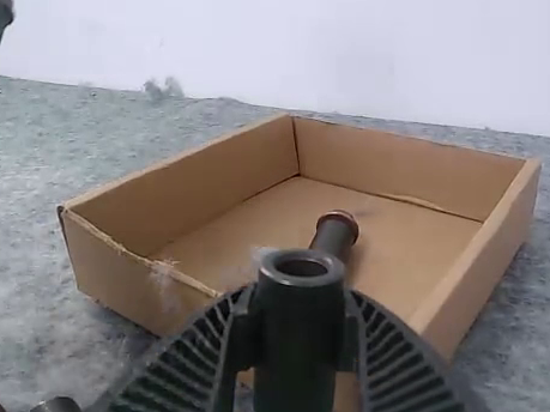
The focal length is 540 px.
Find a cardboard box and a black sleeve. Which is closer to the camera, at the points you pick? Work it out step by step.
Cardboard box: at (115, 249), depth ≈ 19.1 cm
Black sleeve: at (297, 362), depth ≈ 10.9 cm
Depths: 10.9 < 19.1
Closer to the camera: black sleeve
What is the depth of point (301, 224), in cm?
27.9
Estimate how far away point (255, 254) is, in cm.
25.6
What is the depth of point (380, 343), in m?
0.099
